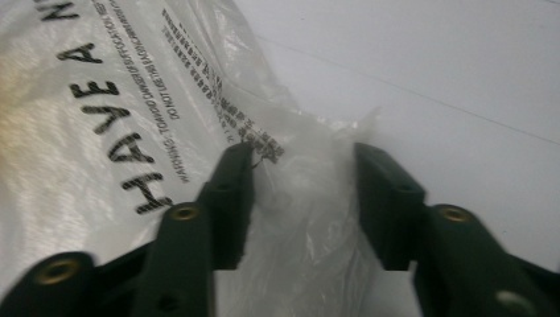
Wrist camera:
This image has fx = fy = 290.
**Which of the spot at (407, 193) and the bag located at (304, 178) is at the greater distance from the camera?**
The farther one is the bag located at (304, 178).

**What is the direct line distance between the bag located at (304, 178) and the spot at (407, 193) (millimetres)? Roughly is fine.**
It's about 37 mm.

**Depth of the spot at (325, 98) from the viewer (millimetres)? Roughly is fine.**
About 130 mm from the camera.

**Is the spot at (538, 152) nearer the camera than the spot at (256, 202), or is it the reverse?**
The spot at (256, 202), I think.

**From the camera, how far is the spot at (219, 168) (millimetres)? Roughly is fine.**
Looks like 85 mm.

**At what distance from the camera does the spot at (73, 242) appear (millimetres)? Roughly is fine.**
The depth is 99 mm.

**distance camera the spot at (460, 122)
(Unit: millimetres) Roughly is fine.**
Estimated at 125 mm.

**what's the real distance the spot at (219, 168) to the spot at (538, 152)
(Unit: millimetres) Roughly is fine.**
Close to 130 mm.

